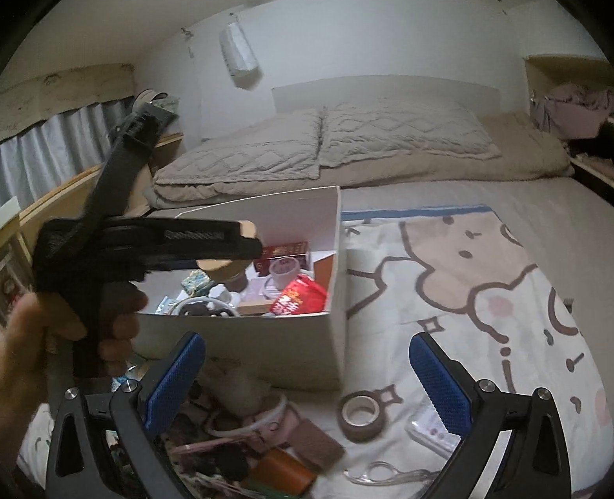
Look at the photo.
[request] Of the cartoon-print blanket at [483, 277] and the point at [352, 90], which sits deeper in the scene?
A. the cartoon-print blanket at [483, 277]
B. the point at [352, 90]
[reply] B
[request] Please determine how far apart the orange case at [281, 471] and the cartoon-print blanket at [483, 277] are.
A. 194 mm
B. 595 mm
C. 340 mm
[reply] C
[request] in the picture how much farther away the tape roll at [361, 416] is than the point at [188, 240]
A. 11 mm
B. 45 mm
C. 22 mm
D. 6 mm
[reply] B
